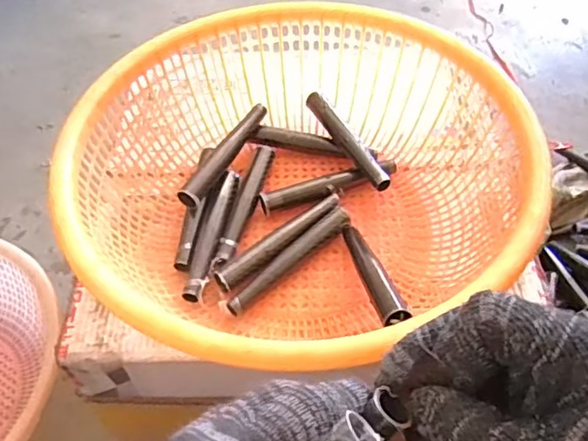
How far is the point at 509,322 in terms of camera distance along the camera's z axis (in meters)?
0.211

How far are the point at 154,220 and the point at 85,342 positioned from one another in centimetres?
13.7

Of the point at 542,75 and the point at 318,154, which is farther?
the point at 542,75

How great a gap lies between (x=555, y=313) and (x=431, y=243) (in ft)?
1.160

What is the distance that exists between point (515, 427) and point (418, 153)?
441 millimetres

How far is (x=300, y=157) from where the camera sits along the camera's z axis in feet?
2.095

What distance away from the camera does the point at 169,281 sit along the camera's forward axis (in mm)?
537

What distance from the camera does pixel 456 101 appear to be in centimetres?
57.4

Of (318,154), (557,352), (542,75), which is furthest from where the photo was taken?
(542,75)

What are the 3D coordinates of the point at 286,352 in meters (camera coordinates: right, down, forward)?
(-0.005, 0.085, 0.362)

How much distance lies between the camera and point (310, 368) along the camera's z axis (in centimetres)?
35.6

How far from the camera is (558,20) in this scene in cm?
125.2

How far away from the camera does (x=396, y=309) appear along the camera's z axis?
0.431m

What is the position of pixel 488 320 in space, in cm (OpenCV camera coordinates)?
(7.4, 3.8, 21.5)

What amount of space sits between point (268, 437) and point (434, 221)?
413mm

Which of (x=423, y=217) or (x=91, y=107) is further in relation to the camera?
(x=423, y=217)

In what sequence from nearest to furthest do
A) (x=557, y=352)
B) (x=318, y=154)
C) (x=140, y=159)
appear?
(x=557, y=352)
(x=140, y=159)
(x=318, y=154)

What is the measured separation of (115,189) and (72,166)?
68 mm

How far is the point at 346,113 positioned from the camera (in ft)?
2.149

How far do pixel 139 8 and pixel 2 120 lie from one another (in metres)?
0.418

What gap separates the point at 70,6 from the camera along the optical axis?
4.385 ft

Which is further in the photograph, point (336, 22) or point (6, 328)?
point (6, 328)

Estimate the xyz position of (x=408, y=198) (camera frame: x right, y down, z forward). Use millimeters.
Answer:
(120, -23, 602)
